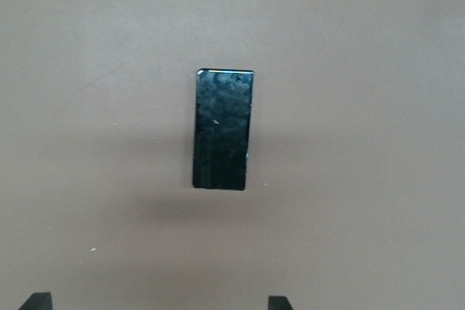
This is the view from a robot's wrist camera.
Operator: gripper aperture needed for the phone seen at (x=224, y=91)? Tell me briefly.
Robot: I'd estimate 7.1 cm.
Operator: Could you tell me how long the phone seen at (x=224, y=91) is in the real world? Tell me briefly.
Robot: It's about 15.6 cm long.
